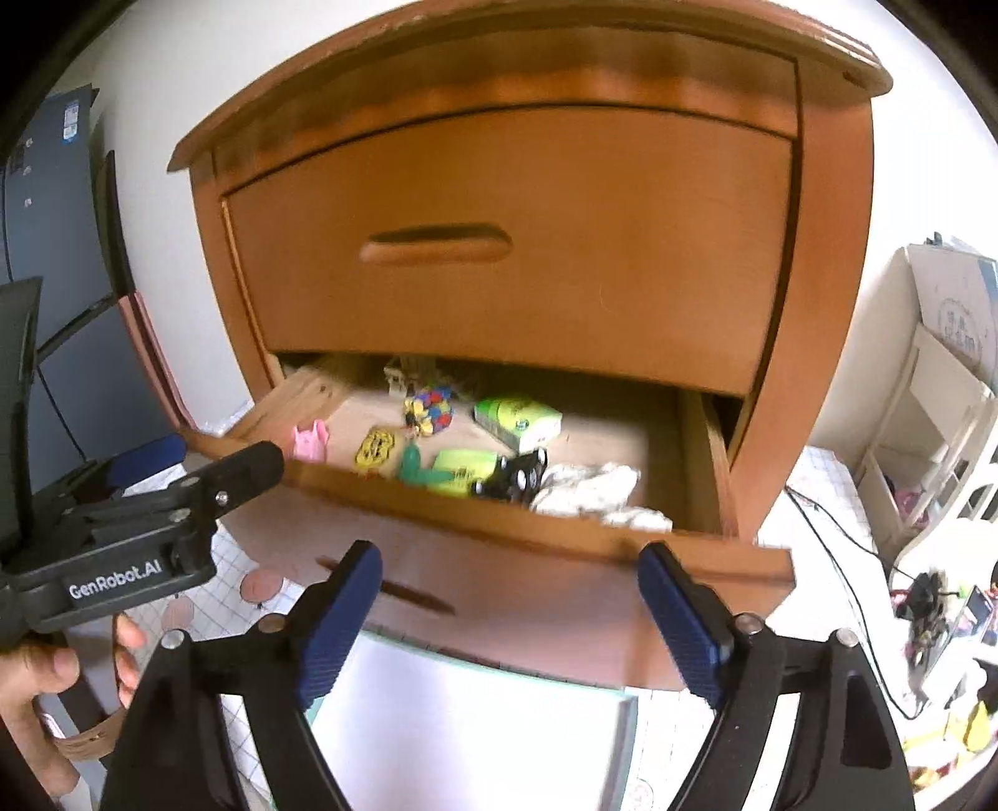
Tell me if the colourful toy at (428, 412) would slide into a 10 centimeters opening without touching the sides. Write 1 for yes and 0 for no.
1
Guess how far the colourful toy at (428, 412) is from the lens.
32.0 centimeters
